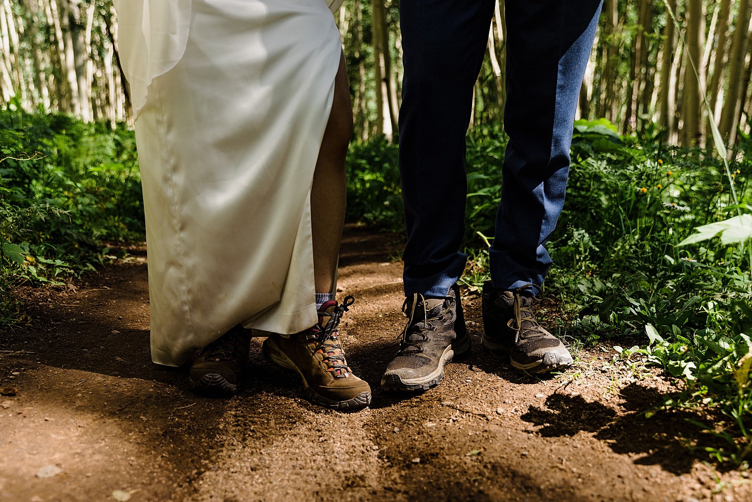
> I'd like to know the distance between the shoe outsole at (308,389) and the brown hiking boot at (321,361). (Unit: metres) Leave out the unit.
0.06
